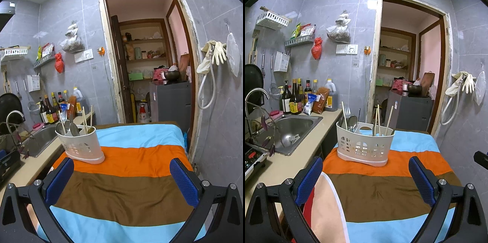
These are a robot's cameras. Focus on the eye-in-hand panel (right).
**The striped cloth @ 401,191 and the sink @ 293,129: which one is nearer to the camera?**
the striped cloth

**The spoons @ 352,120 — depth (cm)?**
38.7 cm

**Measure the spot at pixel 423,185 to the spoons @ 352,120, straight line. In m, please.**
0.332 m

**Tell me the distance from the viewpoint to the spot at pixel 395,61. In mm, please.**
1998 mm

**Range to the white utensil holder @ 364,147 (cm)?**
35.4 cm

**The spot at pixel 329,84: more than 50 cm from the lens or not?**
yes

